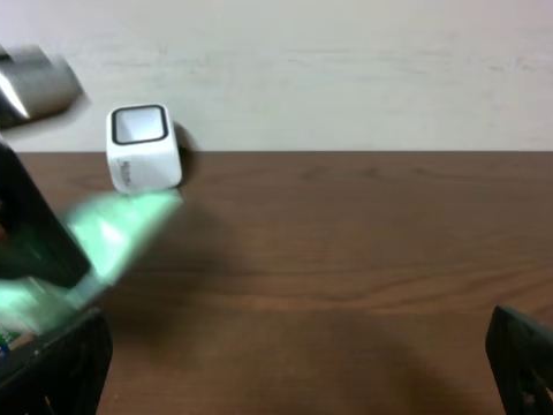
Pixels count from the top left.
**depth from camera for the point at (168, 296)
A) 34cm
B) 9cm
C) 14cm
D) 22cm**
A

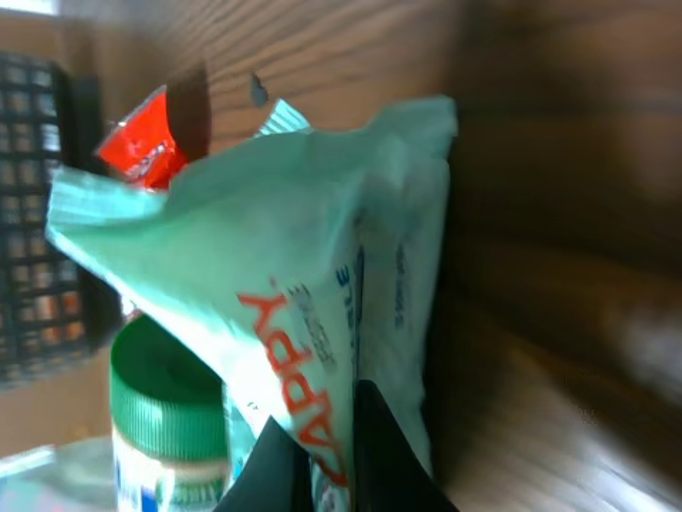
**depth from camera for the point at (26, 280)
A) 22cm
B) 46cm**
B

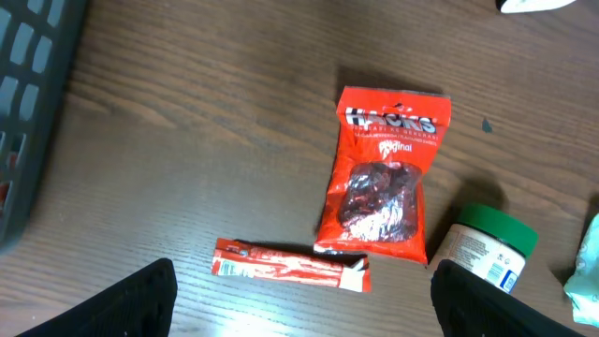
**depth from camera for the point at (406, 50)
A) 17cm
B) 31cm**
B

